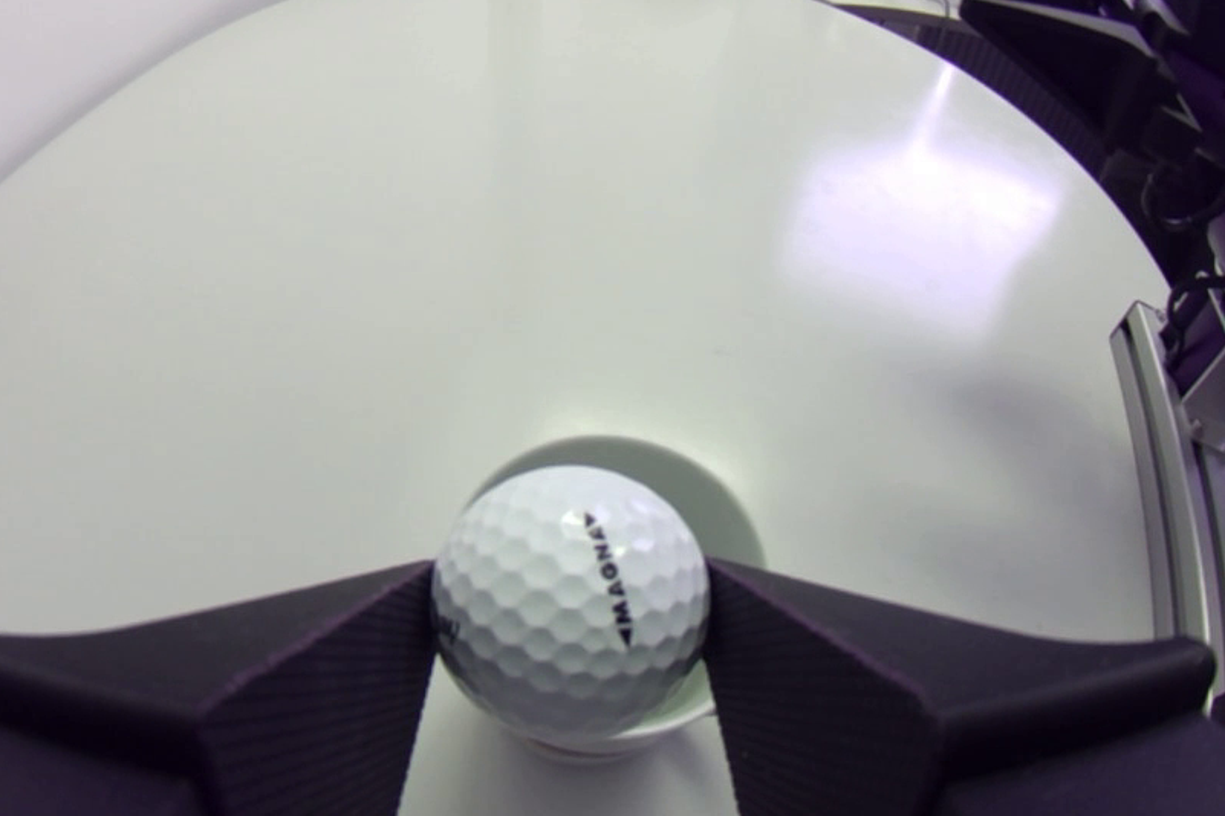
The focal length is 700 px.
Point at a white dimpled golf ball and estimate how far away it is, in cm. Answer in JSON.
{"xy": [571, 590], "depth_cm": 10.9}
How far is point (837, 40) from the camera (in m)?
0.644
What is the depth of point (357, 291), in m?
0.359
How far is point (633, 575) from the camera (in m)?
0.111
